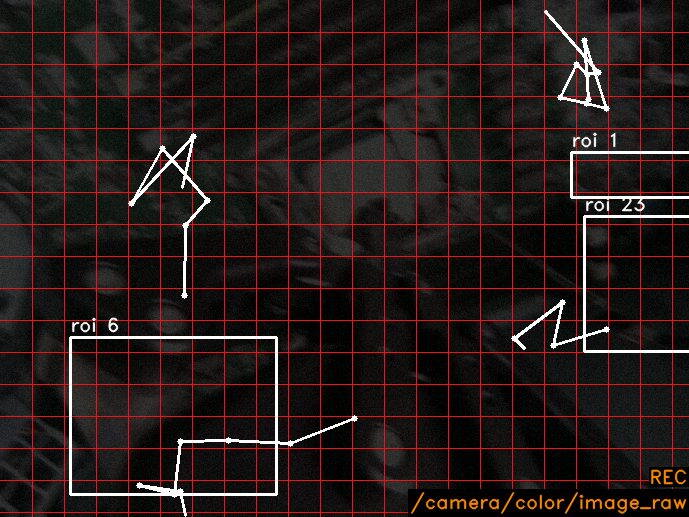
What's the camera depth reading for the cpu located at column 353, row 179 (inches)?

I'd say 7.1 in.

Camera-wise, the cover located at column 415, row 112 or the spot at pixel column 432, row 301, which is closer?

The spot at pixel column 432, row 301, it seems.

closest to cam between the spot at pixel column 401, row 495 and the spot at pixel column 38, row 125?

The spot at pixel column 401, row 495 is closest.

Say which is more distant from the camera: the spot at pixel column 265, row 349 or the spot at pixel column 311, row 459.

The farther one is the spot at pixel column 265, row 349.

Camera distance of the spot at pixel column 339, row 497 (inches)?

2.5 in, roughly.

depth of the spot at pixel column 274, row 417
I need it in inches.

Maybe 2.8 in.

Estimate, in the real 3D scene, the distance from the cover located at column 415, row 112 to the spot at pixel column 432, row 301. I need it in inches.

Around 3.4 in, point to point.

